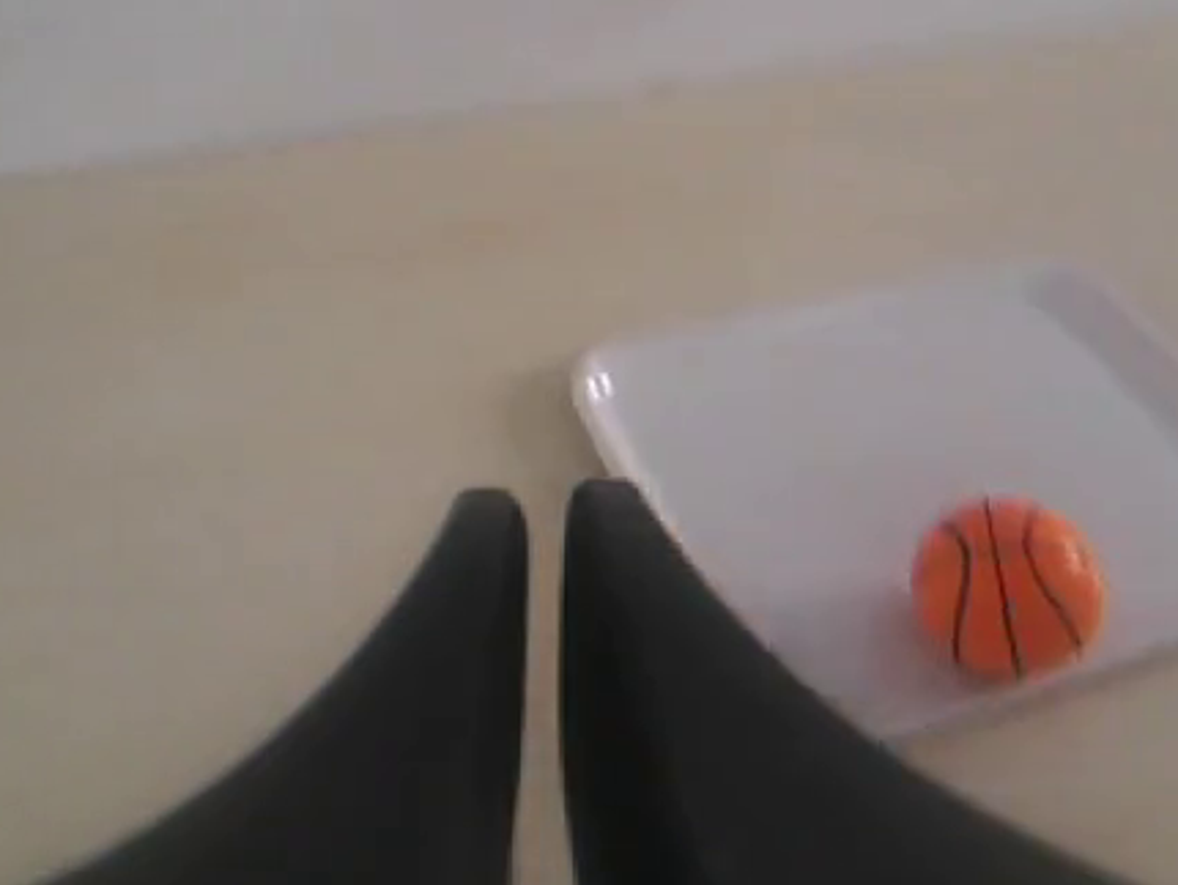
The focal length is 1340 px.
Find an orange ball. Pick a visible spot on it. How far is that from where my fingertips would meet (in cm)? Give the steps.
Where the fingertips would meet: pixel (563, 643), depth ≈ 12.0 cm
Orange ball: pixel (1009, 582), depth ≈ 43.2 cm
Forward = object depth - fingertip depth = 43.2 - 12.0 = 31.2 cm
Right of the fingertips ≈ 14.6 cm
Down from the fingertips ≈ 6.3 cm
Straight-line distance = sqrt(forward^2 + right^2 + down^2) = sqrt(31.2^2 + 14.6^2 + 6.3^2) = 35.0 cm
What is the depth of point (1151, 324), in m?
0.617
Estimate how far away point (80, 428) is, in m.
0.527
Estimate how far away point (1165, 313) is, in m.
0.625
